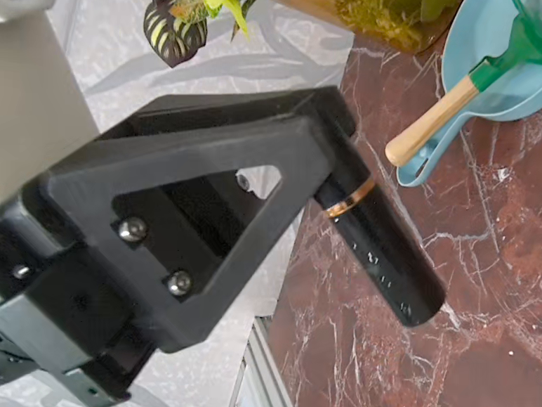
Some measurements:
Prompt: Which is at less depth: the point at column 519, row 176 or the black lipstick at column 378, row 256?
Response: the black lipstick at column 378, row 256

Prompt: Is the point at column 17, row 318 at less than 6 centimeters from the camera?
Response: nope

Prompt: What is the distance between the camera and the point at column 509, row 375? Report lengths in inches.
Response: 11.4 inches

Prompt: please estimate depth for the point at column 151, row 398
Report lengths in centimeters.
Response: 82.2 centimeters

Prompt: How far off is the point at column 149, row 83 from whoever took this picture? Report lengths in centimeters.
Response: 69.6 centimeters

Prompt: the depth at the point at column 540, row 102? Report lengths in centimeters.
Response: 29.4 centimeters

